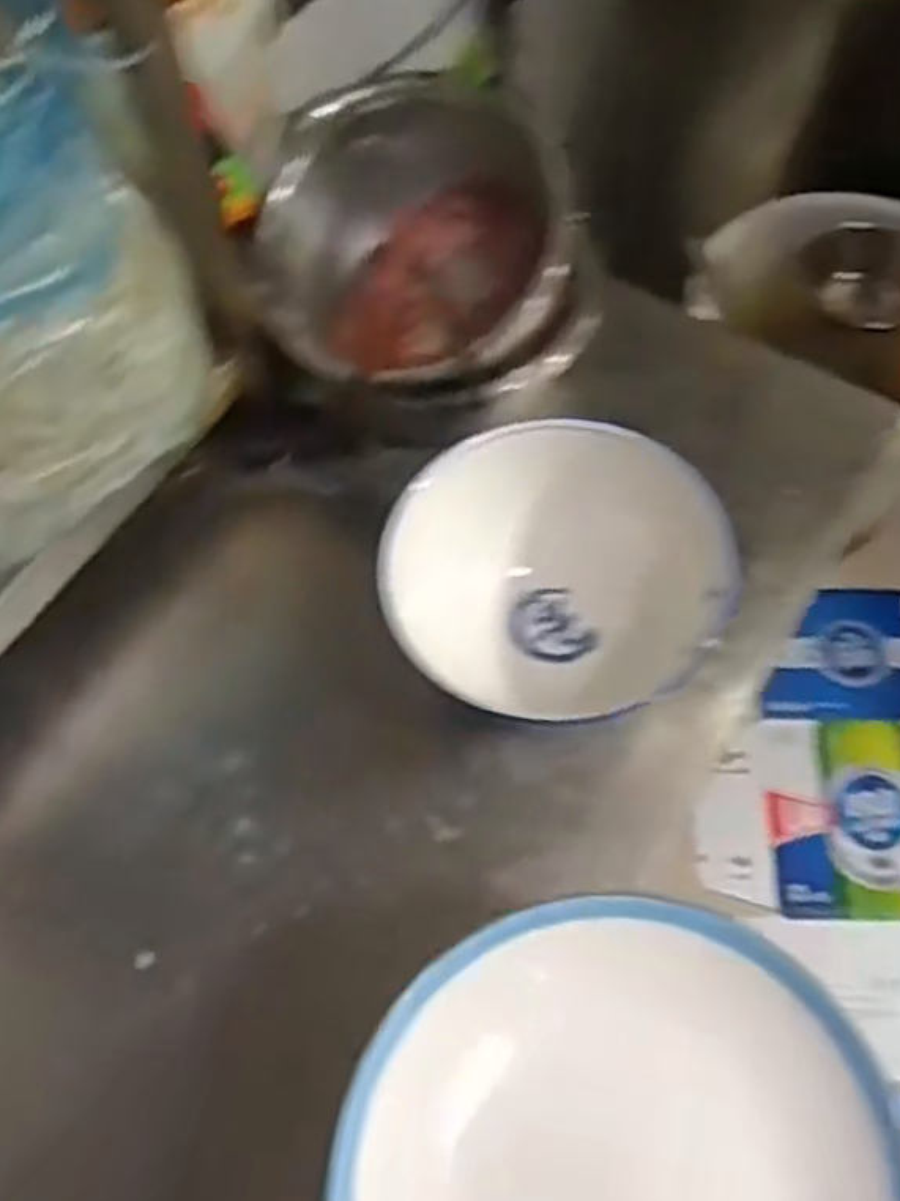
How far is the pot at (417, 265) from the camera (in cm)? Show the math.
Edge pixels: (408, 69), (410, 417)
True size ≈ 24.3 cm
Size in the image = √((410 − 408)² + (417 − 69)²) = 348 px
Focal length ≈ 1120 px
Depth = focal length × true size ÷ size in the image = 1120 × 24.3 ÷ 348 = 78.2 cm
